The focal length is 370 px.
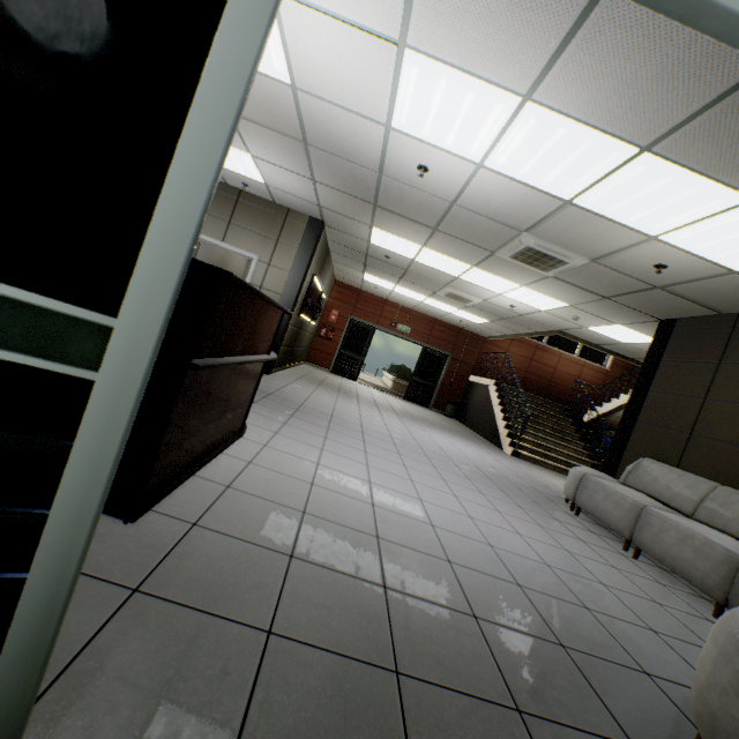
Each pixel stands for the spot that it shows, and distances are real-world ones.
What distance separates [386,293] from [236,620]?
39.1 ft

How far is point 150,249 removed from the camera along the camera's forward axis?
713 mm

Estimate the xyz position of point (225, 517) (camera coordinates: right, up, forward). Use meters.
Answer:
(-0.77, -0.79, 1.97)

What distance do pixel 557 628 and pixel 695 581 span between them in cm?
238

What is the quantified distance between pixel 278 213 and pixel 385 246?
222 cm

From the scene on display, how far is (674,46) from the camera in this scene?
2.07 metres

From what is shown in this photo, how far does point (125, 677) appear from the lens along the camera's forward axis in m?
1.03

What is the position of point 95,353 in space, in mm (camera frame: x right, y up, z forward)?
(-526, 30, 708)

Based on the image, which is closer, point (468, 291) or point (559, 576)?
point (559, 576)

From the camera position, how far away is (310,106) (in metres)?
3.85

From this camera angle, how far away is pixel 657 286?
4.98 m

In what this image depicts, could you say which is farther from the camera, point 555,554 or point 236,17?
point 555,554

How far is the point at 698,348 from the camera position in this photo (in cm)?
522

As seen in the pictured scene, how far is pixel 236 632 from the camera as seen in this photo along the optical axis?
1299 mm

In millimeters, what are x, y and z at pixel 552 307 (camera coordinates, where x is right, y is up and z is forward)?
(3703, 1250, 7477)

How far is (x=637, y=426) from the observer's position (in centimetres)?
573

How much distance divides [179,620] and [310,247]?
7.00 m

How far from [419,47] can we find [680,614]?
15.8 feet

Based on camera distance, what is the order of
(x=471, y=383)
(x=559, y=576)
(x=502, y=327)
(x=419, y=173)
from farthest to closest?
(x=471, y=383) → (x=502, y=327) → (x=419, y=173) → (x=559, y=576)

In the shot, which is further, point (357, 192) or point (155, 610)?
point (357, 192)

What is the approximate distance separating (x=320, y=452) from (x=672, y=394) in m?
5.17

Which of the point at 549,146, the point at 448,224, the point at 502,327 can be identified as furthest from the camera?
the point at 502,327

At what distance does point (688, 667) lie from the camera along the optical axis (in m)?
2.20
